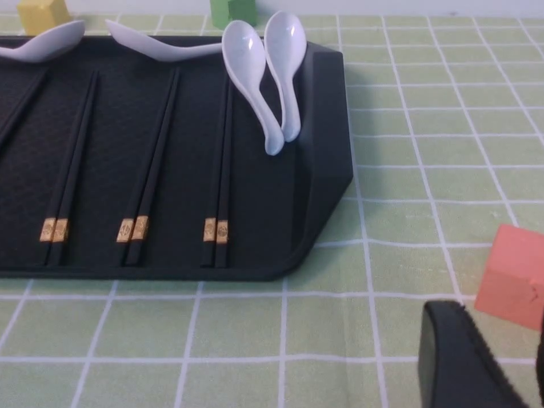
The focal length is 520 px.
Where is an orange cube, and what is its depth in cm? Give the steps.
Position in the image: (522, 275)
Edge pixels: (512, 322), (538, 233)
Size in pixels = √((538 - 512)² + (322 - 233)²) = 93 px
True size ≈ 5.1 cm
Depth = focal length · true size / size in pixels = 520 · 5.1 / 93 = 28.5 cm
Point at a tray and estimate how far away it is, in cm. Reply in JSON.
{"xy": [316, 171], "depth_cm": 32.8}
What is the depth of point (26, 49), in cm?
47.4
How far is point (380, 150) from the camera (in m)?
0.406
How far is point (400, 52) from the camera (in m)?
0.529
